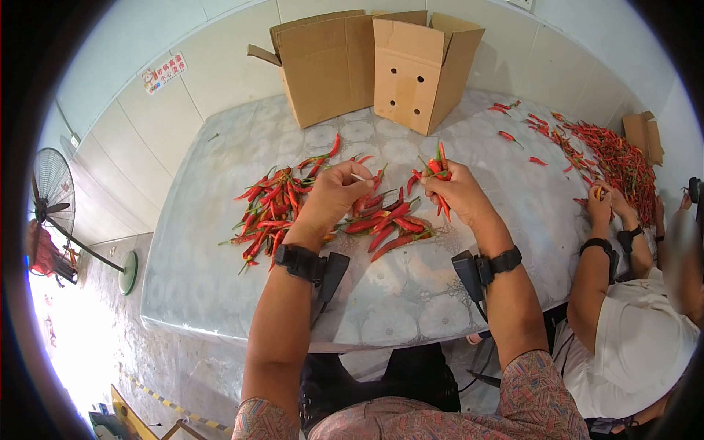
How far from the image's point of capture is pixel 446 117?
513 millimetres

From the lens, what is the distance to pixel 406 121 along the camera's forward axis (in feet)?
1.550

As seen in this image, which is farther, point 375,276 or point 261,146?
point 261,146

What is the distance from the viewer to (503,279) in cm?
26.5

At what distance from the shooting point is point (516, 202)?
395 mm

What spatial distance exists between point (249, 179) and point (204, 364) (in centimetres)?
112.4

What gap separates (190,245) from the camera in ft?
1.185

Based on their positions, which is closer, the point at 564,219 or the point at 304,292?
the point at 304,292

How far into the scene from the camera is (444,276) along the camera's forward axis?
1.096 ft

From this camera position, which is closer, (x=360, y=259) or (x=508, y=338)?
(x=508, y=338)

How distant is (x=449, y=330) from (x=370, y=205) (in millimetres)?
242

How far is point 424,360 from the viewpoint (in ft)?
1.597

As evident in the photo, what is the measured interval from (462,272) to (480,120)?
0.476 m

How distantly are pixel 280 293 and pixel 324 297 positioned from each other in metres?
0.065

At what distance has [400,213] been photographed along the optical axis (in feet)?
1.172

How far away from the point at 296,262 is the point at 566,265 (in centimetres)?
49.0

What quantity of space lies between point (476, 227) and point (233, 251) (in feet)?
1.328

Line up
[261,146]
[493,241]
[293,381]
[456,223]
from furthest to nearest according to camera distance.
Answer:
[261,146] > [456,223] > [493,241] > [293,381]

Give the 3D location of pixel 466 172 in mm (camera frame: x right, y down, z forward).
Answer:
(137, -87, 298)

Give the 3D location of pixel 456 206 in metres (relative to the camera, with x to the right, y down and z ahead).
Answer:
(0.112, -0.036, 0.286)

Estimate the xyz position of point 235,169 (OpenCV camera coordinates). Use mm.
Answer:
(-325, -150, 449)

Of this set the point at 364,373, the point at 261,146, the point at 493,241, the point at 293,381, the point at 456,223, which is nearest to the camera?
the point at 293,381

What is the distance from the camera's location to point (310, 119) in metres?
0.486
